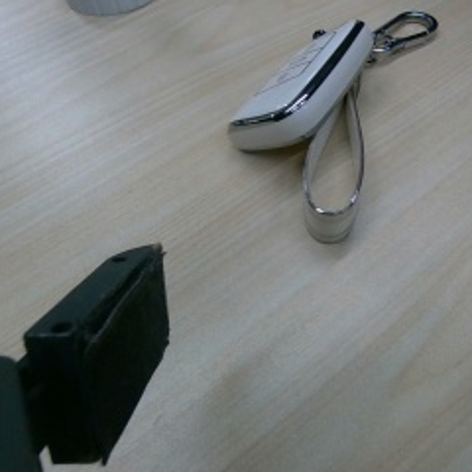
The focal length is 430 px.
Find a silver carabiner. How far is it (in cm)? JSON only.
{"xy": [388, 44], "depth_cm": 20.2}
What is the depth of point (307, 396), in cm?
12.3
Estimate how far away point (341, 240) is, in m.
0.15
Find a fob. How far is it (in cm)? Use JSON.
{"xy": [278, 118], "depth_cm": 15.3}
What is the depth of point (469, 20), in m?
0.21
